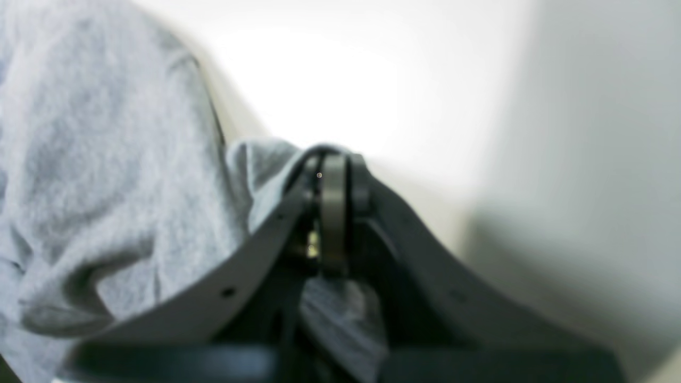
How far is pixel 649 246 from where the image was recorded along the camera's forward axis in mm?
105

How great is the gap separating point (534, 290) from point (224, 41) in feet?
0.652

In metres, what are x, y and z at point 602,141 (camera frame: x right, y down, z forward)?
(0.098, -0.019, 0.109)

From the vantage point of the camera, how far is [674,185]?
10.2cm

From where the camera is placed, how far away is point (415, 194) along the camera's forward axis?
0.436 ft

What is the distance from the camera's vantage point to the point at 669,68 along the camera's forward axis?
0.101m

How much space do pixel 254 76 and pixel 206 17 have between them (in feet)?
0.169

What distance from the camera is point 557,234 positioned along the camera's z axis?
4.52 inches

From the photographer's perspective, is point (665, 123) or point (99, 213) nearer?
point (665, 123)

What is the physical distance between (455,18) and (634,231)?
4.27 inches

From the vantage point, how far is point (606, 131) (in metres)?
0.108

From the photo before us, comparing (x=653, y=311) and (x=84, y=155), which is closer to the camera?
(x=653, y=311)

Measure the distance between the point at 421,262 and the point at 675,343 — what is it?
0.117m

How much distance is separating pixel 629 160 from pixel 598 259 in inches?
1.52

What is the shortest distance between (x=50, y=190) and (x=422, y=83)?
0.216 m

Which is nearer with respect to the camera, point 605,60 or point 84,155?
point 605,60

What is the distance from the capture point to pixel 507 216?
4.74 inches

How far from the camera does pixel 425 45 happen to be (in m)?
0.129

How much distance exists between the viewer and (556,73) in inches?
4.43

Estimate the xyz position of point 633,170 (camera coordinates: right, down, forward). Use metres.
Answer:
(0.108, -0.008, 0.106)

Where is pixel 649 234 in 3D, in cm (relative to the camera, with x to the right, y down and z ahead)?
(11.3, 1.6, 10.5)
